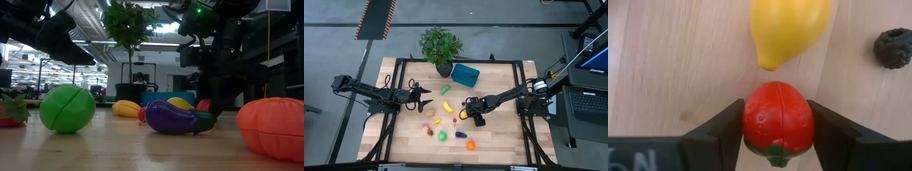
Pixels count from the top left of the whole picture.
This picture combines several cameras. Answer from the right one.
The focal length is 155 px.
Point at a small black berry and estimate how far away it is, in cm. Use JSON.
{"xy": [894, 47], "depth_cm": 9.8}
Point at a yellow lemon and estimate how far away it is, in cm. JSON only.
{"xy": [788, 28], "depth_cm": 7.4}
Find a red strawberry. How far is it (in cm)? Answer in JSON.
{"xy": [778, 116], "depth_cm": 7.8}
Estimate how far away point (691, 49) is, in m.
0.109
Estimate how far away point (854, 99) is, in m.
0.119
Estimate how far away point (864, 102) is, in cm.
12.0
